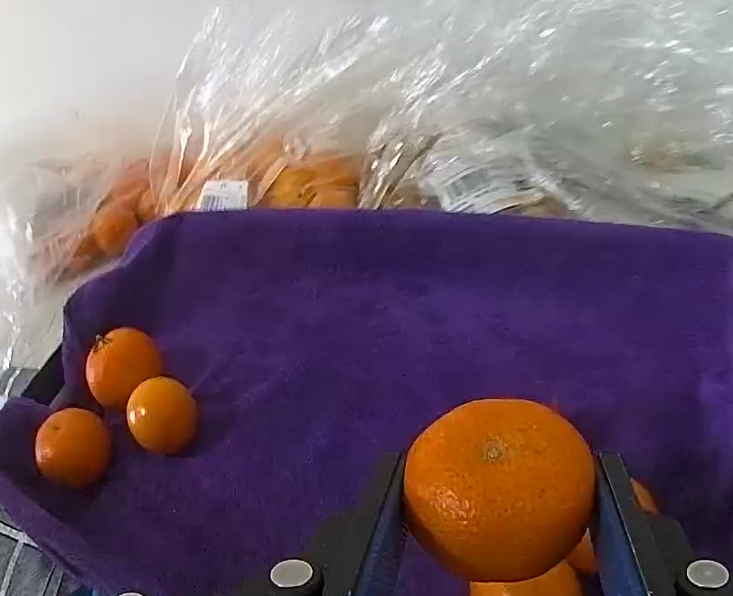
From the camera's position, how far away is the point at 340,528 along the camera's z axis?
9.3cm

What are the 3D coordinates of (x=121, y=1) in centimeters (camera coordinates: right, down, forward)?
(-22.8, -25.3, 40.5)

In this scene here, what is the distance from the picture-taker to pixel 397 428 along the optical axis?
213 mm

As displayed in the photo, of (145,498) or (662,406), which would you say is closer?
(662,406)

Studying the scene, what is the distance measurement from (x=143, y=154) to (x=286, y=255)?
0.231m

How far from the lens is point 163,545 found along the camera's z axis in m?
0.200

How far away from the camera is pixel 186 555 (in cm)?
19.5

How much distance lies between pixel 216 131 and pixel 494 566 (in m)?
0.362

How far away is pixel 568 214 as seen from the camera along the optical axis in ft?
0.829

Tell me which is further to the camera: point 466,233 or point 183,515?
point 466,233

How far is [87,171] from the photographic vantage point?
0.423 meters

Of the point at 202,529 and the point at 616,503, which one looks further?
the point at 202,529

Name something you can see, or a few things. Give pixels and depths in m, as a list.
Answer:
- large round orange (500, 487): 0.096 m

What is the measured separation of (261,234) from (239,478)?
0.473ft

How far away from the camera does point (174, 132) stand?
0.396m

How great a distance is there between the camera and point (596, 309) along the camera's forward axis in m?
0.225

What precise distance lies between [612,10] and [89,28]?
44.3 centimetres

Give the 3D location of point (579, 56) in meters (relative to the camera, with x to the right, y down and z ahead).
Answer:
(0.110, -0.135, 0.269)
